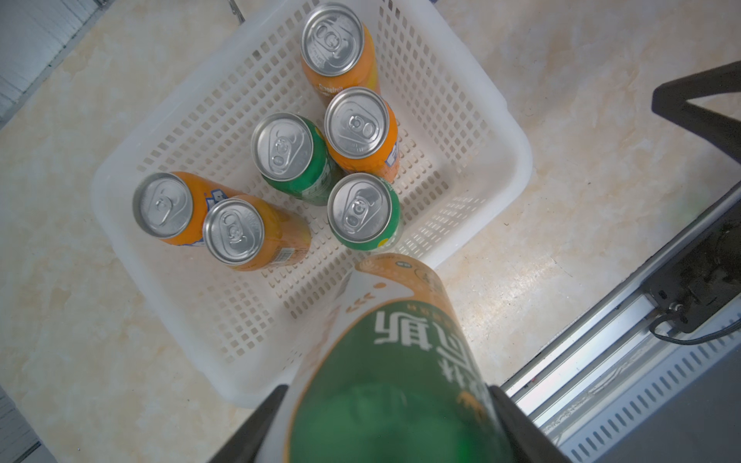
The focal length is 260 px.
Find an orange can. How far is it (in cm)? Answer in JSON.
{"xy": [338, 53], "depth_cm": 21.0}
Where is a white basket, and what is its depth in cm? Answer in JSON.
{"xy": [237, 319], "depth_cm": 28.4}
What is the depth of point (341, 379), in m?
0.061
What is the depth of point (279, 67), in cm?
26.7
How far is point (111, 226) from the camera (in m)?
0.245
